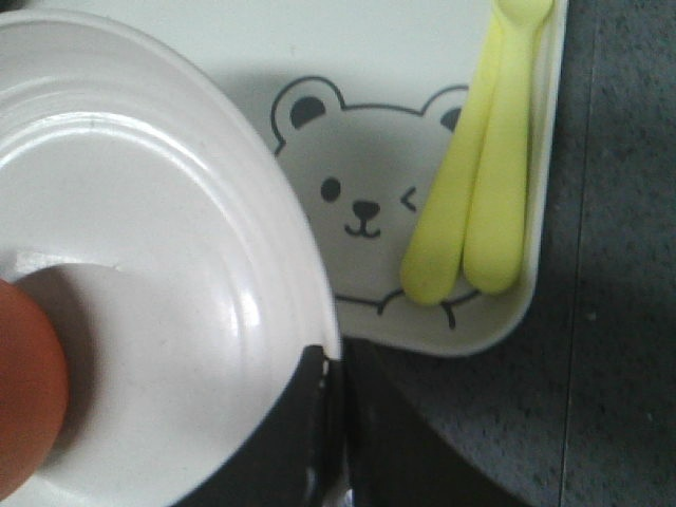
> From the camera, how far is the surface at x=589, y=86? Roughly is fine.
roughly 22 cm
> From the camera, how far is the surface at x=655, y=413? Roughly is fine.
roughly 19 cm
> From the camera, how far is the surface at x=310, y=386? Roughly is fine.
roughly 9 cm
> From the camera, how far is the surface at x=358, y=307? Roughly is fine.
roughly 22 cm
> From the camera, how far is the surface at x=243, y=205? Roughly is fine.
roughly 13 cm
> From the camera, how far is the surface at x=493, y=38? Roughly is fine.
roughly 22 cm
